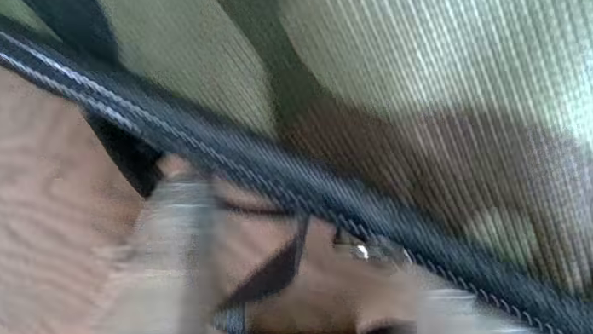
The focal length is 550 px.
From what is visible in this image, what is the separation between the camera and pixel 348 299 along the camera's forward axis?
0.905 feet

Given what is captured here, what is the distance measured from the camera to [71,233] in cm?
35.0

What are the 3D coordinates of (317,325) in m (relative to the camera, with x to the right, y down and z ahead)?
(0.011, 0.085, 0.287)

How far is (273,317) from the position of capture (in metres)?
0.30

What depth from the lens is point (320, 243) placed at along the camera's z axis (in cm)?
27.6

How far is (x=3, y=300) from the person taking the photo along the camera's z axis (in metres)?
0.41

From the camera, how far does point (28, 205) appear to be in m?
0.36

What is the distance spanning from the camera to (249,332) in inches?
12.02

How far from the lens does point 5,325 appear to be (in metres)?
0.41

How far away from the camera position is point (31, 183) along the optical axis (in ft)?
1.16
